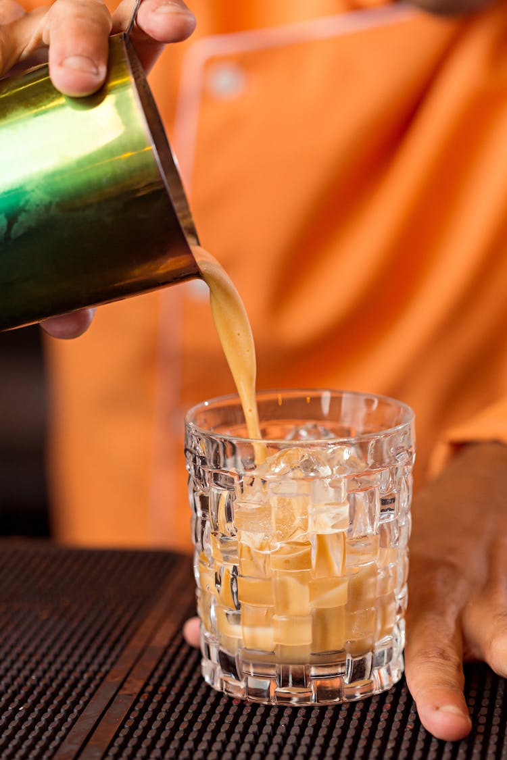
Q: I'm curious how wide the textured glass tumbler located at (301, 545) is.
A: Approximately 7.5 centimetres.
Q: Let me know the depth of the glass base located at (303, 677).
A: Approximately 50.7 centimetres.
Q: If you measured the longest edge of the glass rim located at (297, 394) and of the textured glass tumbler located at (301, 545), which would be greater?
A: The textured glass tumbler is the larger one.
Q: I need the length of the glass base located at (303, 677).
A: Probably 6.9 centimetres.
